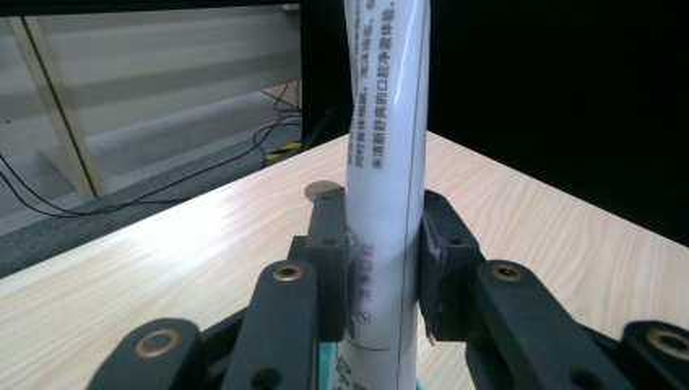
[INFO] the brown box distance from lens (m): no brown box visible
[INFO] larger camera distance the spot at [455, 298] or the spot at [228, 254]: spot at [228, 254]
[INFO] measured distance the spot at [112, 176] to the spot at [288, 101] (m): 1.174
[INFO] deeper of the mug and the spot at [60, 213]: not in the image
[INFO] depth reading for the white tube (m): 0.085
